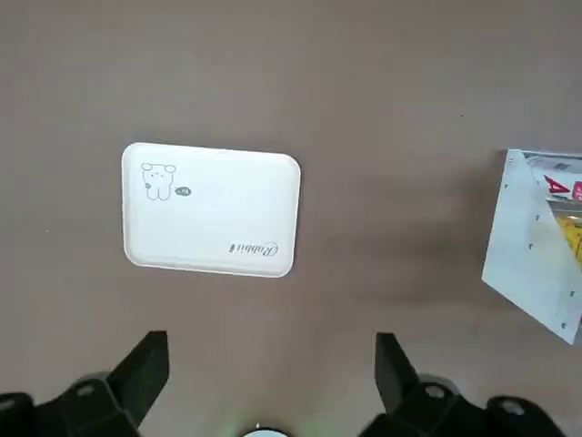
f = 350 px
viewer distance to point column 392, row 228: 625 mm.
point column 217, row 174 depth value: 609 mm.
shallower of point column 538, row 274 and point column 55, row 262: Point column 538, row 274.
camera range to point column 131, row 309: 672 mm.
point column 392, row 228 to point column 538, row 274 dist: 225 mm.
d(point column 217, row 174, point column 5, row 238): 418 mm.
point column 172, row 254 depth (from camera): 644 mm.
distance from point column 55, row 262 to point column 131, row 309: 165 mm.
